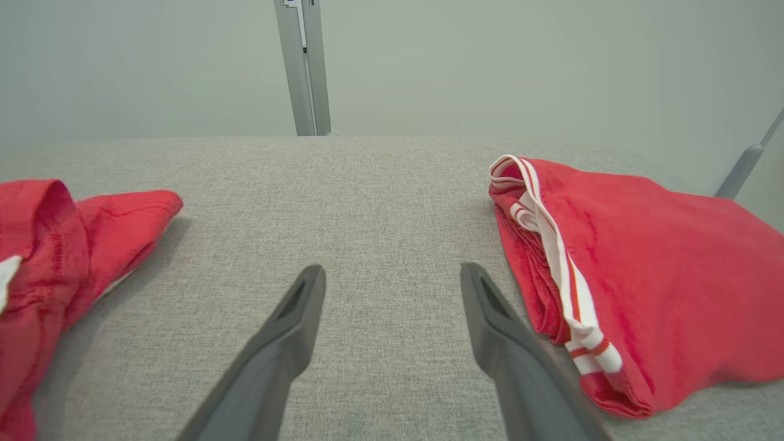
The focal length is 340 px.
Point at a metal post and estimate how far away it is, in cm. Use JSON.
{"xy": [297, 67], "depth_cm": 64.2}
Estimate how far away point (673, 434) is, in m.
0.142
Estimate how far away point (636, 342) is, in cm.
15.0
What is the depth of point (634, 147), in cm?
74.2
